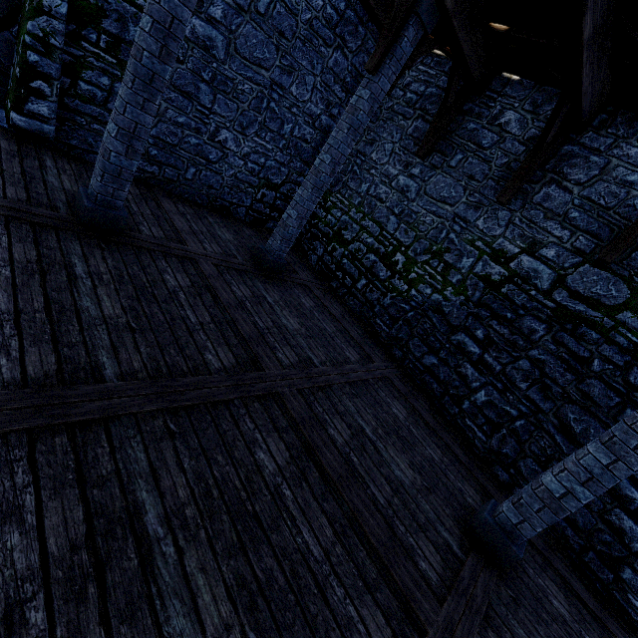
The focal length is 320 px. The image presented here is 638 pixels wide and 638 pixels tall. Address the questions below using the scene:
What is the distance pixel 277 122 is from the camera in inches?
309

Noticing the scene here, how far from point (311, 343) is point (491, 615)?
4039mm

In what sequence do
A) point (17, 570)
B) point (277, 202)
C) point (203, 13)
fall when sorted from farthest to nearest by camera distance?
point (277, 202) → point (203, 13) → point (17, 570)

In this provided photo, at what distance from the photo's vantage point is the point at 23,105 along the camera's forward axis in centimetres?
512

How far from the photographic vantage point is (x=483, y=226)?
6660 mm

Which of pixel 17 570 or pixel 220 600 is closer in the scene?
pixel 17 570

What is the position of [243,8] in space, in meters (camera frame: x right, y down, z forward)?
(-1.42, -5.88, 6.04)

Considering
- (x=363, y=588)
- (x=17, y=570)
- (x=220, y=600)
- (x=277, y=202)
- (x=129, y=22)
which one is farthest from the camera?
(x=277, y=202)

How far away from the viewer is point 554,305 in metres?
5.81

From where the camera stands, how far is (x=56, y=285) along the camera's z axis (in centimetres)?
339

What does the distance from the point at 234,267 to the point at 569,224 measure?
6.24m

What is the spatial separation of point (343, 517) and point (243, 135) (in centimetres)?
801

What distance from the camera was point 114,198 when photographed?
176 inches

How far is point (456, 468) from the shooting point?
205 inches

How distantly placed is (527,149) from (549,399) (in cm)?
478

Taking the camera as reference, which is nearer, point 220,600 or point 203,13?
point 220,600

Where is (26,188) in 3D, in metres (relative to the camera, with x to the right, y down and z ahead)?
(-4.05, -1.80, 4.41)

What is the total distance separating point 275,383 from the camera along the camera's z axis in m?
4.17

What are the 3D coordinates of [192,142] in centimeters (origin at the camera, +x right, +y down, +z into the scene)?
(-280, -393, 708)

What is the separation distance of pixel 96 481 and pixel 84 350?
51.1 inches

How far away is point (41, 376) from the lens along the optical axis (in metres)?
2.57

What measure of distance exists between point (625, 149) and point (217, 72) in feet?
24.9

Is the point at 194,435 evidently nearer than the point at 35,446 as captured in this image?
No
